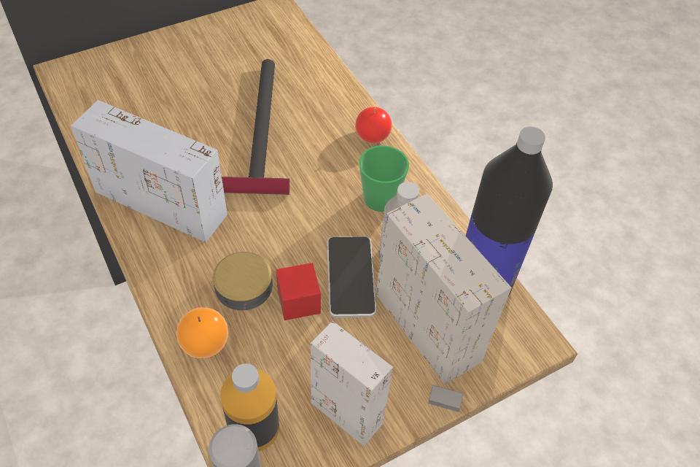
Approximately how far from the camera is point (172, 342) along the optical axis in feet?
3.359

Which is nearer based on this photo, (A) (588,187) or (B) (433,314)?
(B) (433,314)

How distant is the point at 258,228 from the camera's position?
1.150 meters

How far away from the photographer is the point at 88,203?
1.680m

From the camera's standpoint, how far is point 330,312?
1.054m

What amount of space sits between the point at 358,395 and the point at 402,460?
92.3 centimetres

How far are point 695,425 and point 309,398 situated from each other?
1.221m

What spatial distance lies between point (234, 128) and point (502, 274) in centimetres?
54.6

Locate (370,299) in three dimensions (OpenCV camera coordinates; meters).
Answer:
(0.029, 0.097, 1.069)

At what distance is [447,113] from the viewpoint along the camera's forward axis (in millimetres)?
2392

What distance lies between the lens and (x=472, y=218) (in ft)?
3.225

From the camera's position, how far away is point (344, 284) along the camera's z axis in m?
1.083

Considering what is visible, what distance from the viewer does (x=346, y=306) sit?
3.478 feet

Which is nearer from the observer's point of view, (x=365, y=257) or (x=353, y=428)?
(x=353, y=428)

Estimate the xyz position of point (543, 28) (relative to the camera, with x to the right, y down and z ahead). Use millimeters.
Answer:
(710, -750, 2678)

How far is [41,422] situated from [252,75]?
0.983 m

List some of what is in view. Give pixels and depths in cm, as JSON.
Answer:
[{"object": "bottle", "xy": [251, 403], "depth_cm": 84.3}, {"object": "cup", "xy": [384, 170], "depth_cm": 118.2}]
